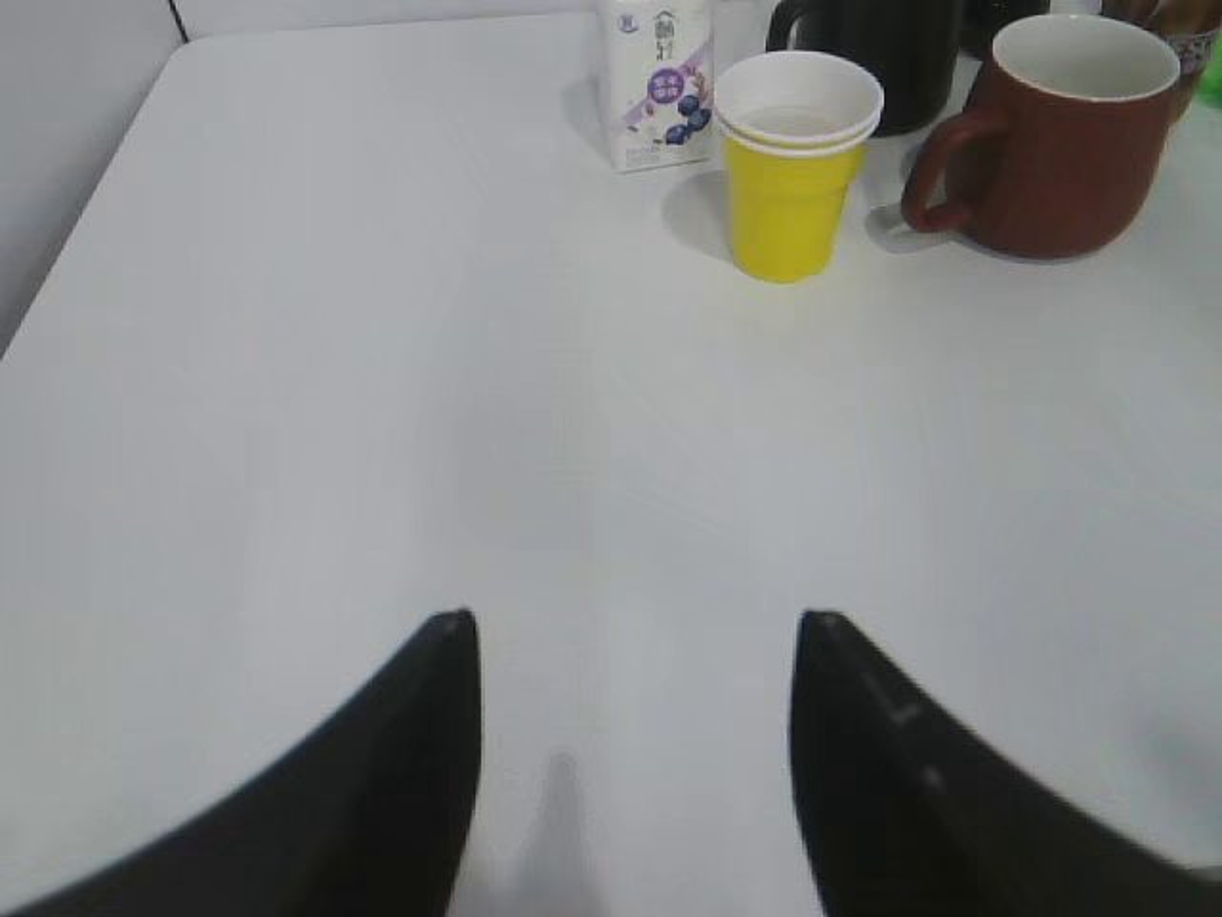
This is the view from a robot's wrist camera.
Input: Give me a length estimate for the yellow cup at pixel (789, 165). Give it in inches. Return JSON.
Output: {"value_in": 4.0}
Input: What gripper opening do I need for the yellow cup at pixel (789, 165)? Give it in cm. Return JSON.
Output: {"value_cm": 5.7}
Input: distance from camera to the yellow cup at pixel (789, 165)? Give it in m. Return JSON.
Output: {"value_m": 0.390}
